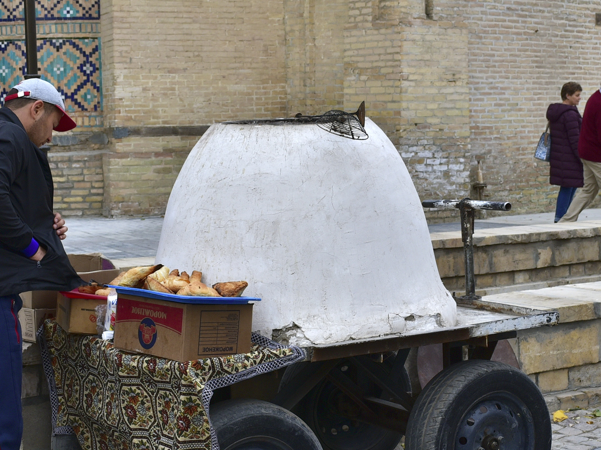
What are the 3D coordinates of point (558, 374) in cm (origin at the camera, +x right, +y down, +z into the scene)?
(167, 97, 629)

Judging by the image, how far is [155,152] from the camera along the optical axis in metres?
13.8

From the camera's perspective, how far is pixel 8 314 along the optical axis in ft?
12.1

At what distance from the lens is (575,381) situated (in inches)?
251

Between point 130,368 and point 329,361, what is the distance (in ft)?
3.10

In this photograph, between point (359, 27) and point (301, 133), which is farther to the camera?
point (359, 27)

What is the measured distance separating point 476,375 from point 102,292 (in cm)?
165

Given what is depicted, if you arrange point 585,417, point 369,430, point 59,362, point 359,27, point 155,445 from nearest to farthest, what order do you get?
point 155,445
point 59,362
point 369,430
point 585,417
point 359,27

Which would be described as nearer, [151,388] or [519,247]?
[151,388]

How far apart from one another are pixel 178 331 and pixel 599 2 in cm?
1452

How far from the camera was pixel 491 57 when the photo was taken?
14.8m

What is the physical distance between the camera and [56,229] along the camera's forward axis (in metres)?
4.00

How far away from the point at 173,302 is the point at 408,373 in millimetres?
2499

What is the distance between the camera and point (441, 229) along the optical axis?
42.0 ft

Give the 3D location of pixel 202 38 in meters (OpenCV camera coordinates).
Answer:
(-1.43, -2.71, 14.05)

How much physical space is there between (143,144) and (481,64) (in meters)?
5.20

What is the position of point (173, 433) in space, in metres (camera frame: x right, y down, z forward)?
(-0.47, 0.77, 3.52)

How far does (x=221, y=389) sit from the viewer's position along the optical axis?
4045 mm

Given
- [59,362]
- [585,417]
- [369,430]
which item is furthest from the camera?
[585,417]

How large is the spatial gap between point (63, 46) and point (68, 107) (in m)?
0.87

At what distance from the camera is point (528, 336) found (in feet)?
19.9

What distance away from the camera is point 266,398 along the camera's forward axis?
160 inches
